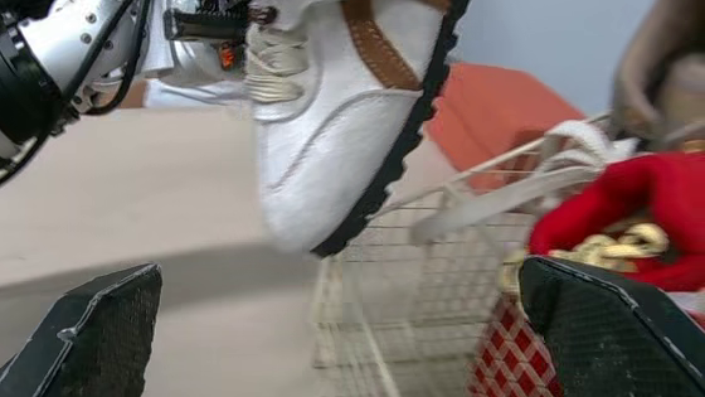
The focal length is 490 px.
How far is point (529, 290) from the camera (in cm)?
9.7
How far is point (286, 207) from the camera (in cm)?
18.6
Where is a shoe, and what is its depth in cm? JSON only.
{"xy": [359, 1], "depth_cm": 15.8}
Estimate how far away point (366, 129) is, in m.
0.17
